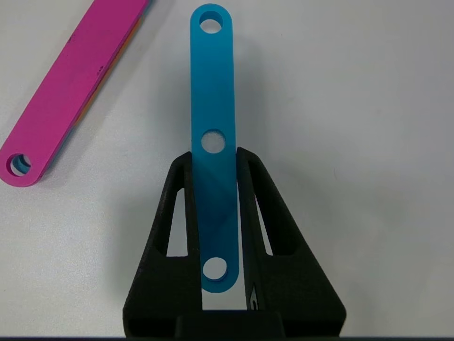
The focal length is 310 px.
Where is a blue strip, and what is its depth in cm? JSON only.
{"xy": [212, 85], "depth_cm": 12.9}
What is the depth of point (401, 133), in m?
0.163
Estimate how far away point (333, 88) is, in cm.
15.9
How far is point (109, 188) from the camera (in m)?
0.142
